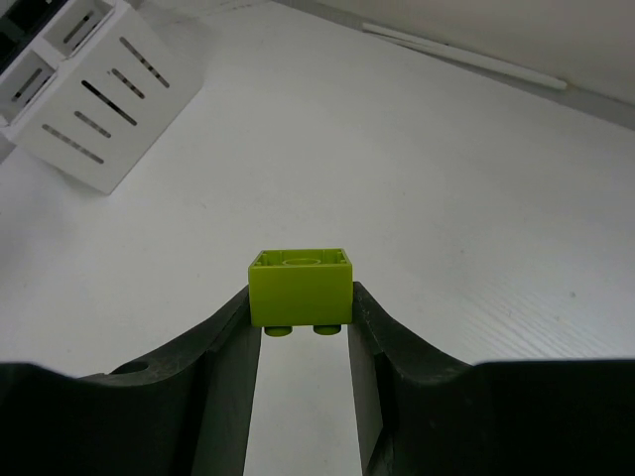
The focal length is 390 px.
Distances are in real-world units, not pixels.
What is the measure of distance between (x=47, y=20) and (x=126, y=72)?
120 mm

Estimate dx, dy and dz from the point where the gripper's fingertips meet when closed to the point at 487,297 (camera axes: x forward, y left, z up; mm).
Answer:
(163, -140, -27)

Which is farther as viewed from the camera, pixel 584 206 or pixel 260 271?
pixel 584 206

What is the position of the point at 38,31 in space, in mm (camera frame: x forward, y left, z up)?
(448, 325, 242)

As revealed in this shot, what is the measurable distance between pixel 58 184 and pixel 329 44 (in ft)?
1.388

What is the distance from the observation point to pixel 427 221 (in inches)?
13.81

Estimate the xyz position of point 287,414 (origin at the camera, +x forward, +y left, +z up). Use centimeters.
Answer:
(33.5, 2.8, -14.8)

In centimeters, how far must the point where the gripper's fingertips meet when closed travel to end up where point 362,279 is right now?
20.9

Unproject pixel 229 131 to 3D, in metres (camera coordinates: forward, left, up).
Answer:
(0.473, 0.108, 0.132)

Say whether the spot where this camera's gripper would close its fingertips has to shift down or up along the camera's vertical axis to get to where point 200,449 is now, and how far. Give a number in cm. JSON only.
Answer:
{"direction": "down", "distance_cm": 1.9}

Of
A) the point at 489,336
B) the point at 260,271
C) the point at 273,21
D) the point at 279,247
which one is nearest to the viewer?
the point at 260,271

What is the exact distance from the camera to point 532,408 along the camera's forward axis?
3.2cm

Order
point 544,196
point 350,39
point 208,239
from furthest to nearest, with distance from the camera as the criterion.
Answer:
point 350,39, point 208,239, point 544,196

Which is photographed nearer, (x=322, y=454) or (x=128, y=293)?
(x=322, y=454)

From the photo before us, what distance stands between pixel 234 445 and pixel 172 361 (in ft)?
0.111

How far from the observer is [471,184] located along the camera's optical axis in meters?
0.349

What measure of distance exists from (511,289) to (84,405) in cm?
32.1

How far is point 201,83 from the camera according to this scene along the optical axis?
51.5 cm

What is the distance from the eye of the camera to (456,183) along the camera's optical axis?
0.354m

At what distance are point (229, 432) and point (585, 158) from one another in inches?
13.98

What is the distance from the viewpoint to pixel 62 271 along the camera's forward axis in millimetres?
488

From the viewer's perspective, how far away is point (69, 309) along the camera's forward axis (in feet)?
1.513

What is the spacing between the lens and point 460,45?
16.39 inches

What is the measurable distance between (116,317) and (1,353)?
0.178m

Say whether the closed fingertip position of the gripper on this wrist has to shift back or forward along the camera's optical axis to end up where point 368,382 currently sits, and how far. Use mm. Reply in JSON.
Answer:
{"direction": "back", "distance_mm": 63}

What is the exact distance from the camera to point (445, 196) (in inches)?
13.91
